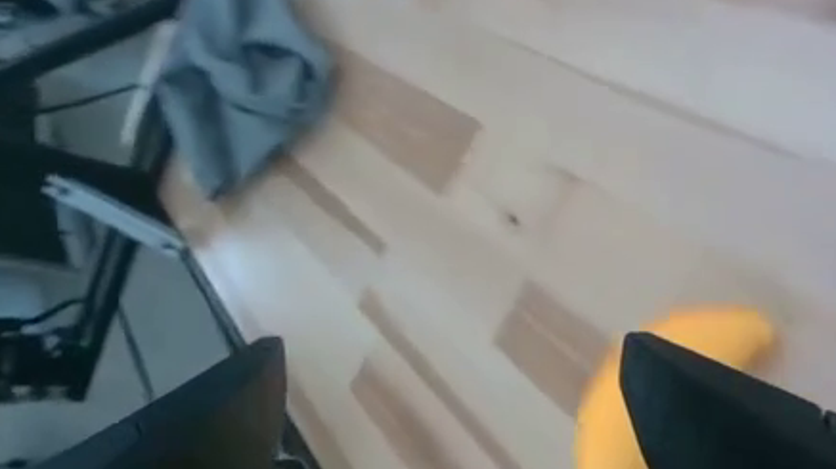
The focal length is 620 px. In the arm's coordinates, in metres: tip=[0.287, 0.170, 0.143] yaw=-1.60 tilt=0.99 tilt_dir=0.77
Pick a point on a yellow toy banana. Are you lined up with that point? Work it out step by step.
Yellow toy banana: pixel (720, 332)
Where the gripper would land if lowered vertically: (768, 386)
Gap right in the picture ≈ -0.006 m
Gap up in the picture ≈ 0.018 m
Picture right, in the arm's axes = (cos(yaw), sin(yaw)) = (cos(-1.60), sin(-1.60)) = (-0.029, -1.000)
Picture up, in the arm's axes = (-sin(yaw), cos(yaw)) = (1.000, -0.029)
Move = gap right × picture right + gap up × picture up = -0.006 × (-0.029, -1.000) + 0.018 × (1.000, -0.029) = (0.018, 0.005) m
Target = tip + move = (0.287, 0.170) + (0.018, 0.005) = (0.305, 0.175) m
Length of the move = √(0.018² + 0.005²) = 0.019 m
Lined up (within 0.02 m)? 0.019 < 0.02, so yes
